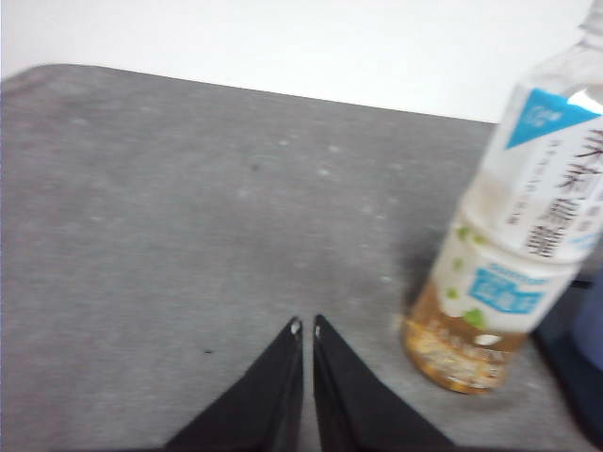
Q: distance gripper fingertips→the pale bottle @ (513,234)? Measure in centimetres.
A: 12.2 cm.
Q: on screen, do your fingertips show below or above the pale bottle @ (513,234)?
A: Below.
